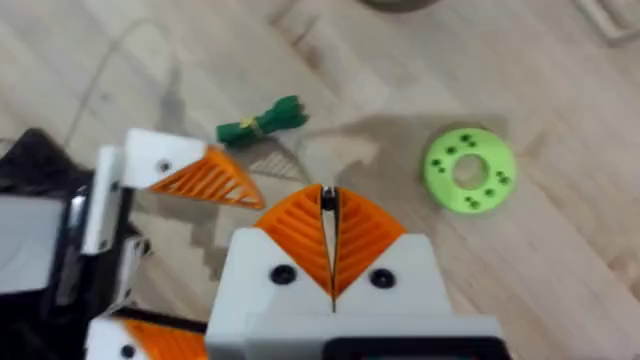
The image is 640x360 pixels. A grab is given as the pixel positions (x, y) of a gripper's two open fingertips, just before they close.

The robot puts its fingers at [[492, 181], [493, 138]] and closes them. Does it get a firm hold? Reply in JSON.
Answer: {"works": false, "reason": "too_narrow"}

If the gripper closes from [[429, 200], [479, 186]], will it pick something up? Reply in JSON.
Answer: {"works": false, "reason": "finger_hits_object"}

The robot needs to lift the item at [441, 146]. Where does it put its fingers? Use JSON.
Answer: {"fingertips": [[443, 215], [465, 170]]}

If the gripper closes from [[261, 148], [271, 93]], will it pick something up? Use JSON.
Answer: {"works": true}

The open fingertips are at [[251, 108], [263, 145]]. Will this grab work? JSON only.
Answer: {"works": true}

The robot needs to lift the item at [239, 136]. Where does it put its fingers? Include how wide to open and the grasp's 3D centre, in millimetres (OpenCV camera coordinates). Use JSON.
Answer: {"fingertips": [[255, 106], [271, 143]], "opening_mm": 44, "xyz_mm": [-67, -54, 403]}

